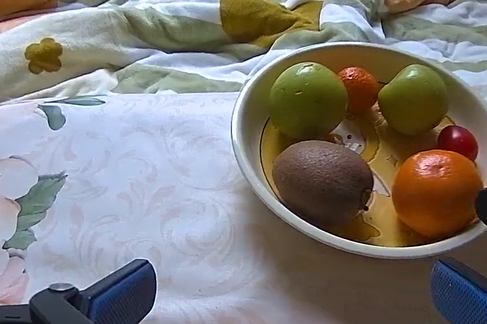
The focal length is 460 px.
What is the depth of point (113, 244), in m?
0.262
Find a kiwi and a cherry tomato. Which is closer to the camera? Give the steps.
Kiwi: pixel (322, 179), depth ≈ 25.4 cm
Cherry tomato: pixel (453, 138), depth ≈ 30.6 cm
Depths: 25.4 < 30.6
Closer to the camera: kiwi
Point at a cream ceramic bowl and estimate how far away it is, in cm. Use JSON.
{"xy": [251, 113], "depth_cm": 30.9}
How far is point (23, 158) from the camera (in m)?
0.300
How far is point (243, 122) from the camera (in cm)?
29.4
